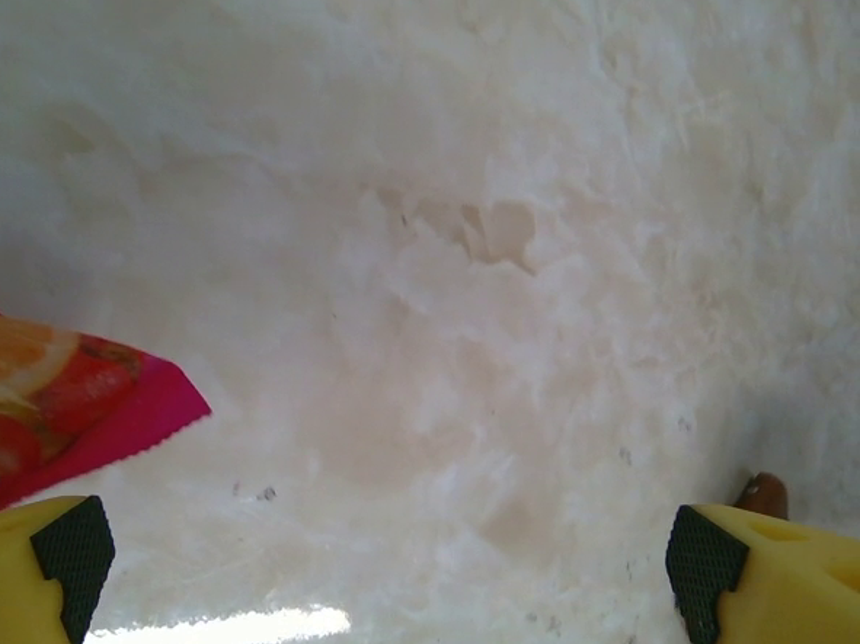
Is the gripper's aim off the colourful snack packet at [45, 403] by no more than 1.3 inches? Answer yes or no.
=> No.
How far in front of the tool tip does the colourful snack packet at [45, 403] sit along the gripper's pointing direction, ignoring sideways offset, in inches? Tell me briefly.
=> Around 0.6 inches forward.
